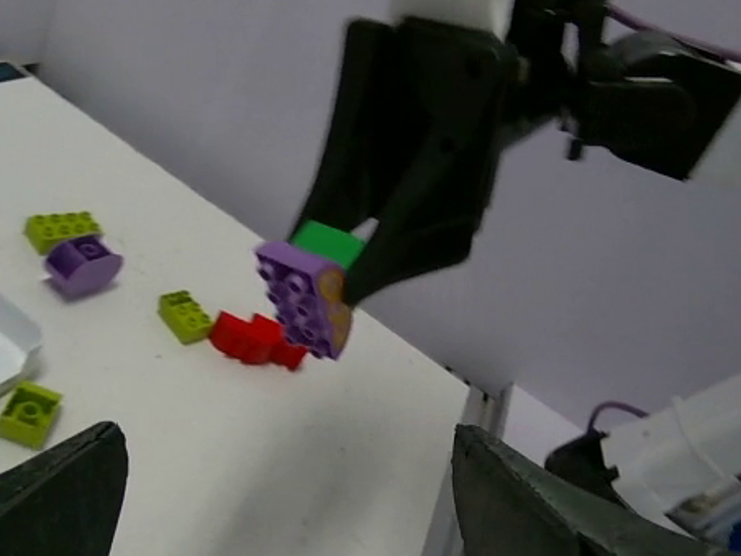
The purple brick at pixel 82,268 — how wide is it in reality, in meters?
0.056m
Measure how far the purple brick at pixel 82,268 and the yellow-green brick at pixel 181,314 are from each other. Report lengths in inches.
3.8in
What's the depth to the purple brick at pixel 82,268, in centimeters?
54.4cm
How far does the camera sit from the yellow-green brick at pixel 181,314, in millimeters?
596mm
